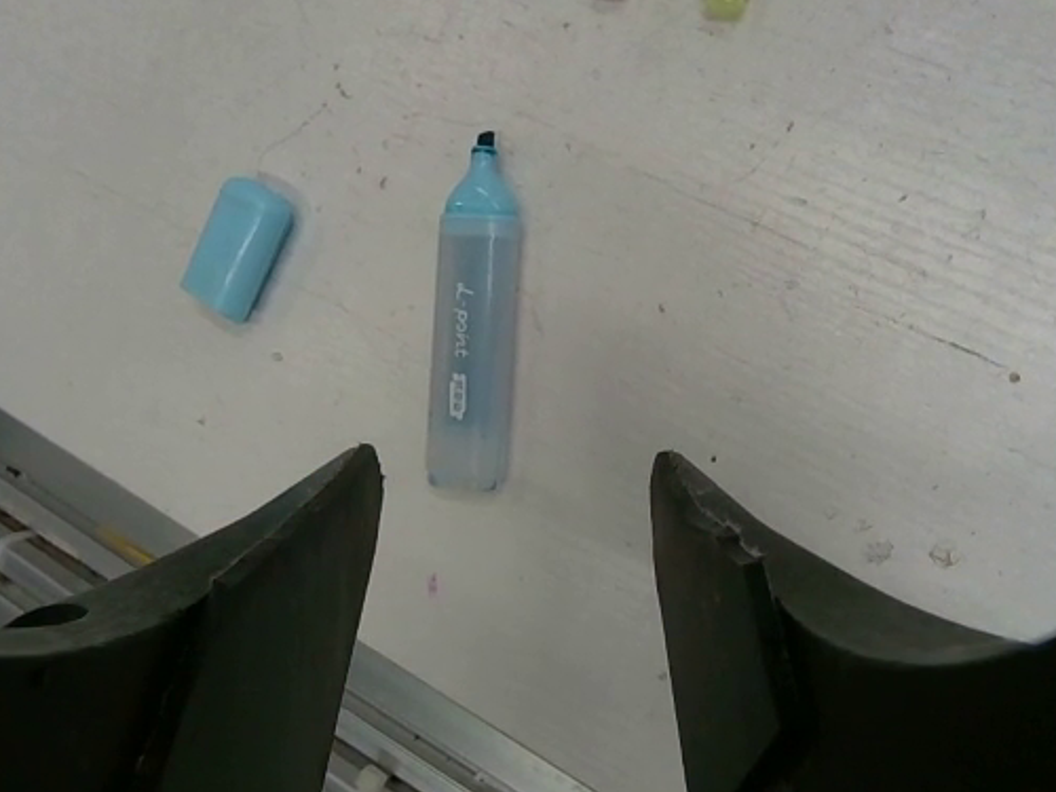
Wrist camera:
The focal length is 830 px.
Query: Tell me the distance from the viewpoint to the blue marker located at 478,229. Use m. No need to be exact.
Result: 0.23
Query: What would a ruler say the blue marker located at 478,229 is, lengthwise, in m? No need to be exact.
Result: 0.10
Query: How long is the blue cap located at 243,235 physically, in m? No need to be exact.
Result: 0.04
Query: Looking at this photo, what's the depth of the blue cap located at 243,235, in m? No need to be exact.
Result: 0.25
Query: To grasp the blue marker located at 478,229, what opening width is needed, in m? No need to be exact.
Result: 0.02
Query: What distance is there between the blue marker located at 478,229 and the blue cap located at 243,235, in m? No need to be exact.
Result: 0.08
